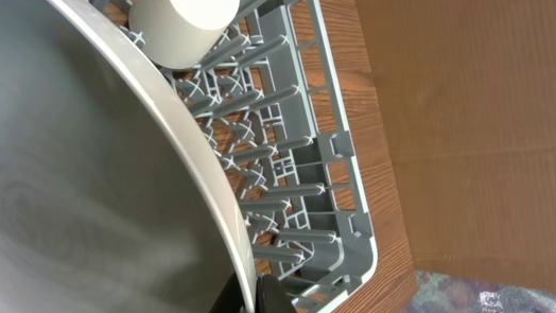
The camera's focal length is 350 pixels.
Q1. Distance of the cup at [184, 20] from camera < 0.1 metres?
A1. No

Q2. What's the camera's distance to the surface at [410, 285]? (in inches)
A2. Roughly 25.5 inches.

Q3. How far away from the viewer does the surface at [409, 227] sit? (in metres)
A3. The surface at [409, 227] sits about 0.657 metres away.

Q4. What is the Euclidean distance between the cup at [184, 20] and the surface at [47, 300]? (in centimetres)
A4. That's roughly 19.2 centimetres.

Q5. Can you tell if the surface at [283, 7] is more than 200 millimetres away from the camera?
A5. Yes

